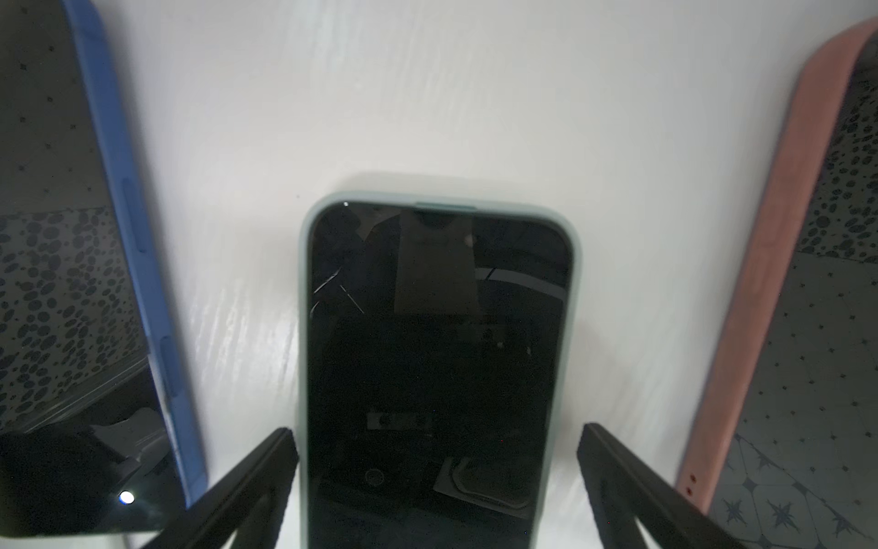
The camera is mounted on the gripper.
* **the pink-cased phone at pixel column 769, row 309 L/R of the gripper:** right
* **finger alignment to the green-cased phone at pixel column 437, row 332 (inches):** right 0.0; up 1.4
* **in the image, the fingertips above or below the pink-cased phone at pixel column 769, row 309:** below
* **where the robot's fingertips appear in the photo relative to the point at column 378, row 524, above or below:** above
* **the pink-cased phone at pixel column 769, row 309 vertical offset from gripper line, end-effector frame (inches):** up 1.6
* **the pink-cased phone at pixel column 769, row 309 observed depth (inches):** 3.4
